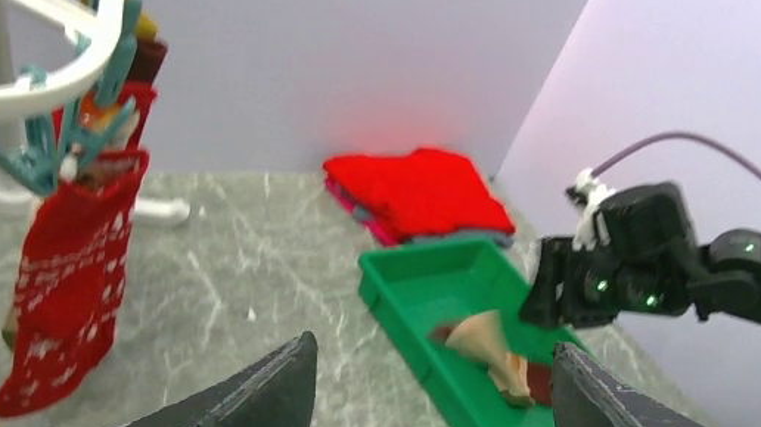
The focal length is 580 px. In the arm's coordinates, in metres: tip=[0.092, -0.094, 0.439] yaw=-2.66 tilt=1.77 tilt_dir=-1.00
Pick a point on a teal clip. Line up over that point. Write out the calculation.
Teal clip: at (34, 165)
Where the gripper would land: below the picture
Offset right in the picture: about -0.198 m
Offset up in the picture: about 0.179 m
Picture right, in the arm's axes = (cos(yaw), sin(yaw)) = (cos(-2.66), sin(-2.66)) = (-0.886, -0.463)
Picture up, in the arm's axes = (-sin(yaw), cos(yaw)) = (0.463, -0.886)
Move = offset right * picture right + offset up * picture up = -0.198 * (-0.886, -0.463) + 0.179 * (0.463, -0.886) = (0.258, -0.067) m
Goal = tip + move = (0.092, -0.094) + (0.258, -0.067) = (0.350, -0.161) m
Length of the move = sqrt(0.258^2 + (-0.067)^2) = 0.267 m
Lined up already (within 0.02 m)? 0.267 >= 0.02, so no
